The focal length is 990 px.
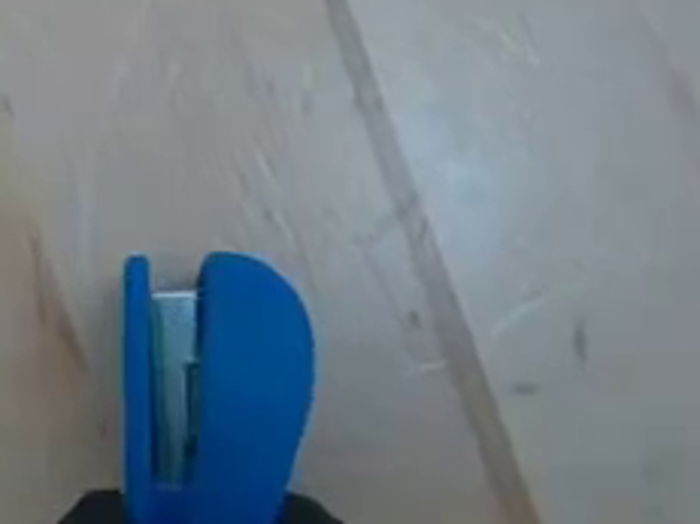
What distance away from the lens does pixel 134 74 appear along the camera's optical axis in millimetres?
118

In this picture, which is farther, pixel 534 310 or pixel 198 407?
pixel 534 310

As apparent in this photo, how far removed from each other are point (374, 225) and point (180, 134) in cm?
2.5

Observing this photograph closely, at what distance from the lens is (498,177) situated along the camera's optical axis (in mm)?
124

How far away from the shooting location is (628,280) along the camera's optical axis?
0.410 feet

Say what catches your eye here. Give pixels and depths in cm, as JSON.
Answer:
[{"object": "small blue stapler", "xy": [207, 434], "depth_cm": 9.7}]

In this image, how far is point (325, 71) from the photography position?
0.399 ft

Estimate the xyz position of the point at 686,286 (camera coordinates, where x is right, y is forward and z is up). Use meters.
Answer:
(0.037, 0.126, -0.003)

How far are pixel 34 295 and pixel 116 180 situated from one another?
0.017m

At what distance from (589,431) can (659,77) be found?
0.042 m

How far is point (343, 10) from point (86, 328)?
1.90 inches

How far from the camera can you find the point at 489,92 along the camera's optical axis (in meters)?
0.125

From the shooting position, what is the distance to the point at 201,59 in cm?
11.9

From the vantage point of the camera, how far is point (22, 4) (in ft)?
0.381

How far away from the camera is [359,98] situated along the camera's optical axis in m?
0.122

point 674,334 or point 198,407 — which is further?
point 674,334

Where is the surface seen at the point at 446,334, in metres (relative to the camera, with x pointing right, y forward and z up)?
(0.011, 0.121, -0.009)
